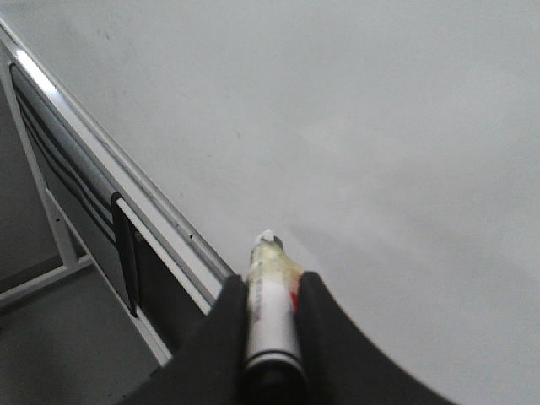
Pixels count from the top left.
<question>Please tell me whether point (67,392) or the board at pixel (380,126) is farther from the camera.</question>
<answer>Point (67,392)</answer>
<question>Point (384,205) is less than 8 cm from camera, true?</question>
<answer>No</answer>
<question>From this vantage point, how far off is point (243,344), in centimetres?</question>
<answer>8.8 cm</answer>
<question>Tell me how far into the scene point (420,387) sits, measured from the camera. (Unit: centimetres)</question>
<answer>6.4 cm</answer>
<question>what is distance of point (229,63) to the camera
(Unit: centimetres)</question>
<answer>23.0 cm</answer>
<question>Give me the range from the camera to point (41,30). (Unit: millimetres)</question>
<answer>493 mm</answer>
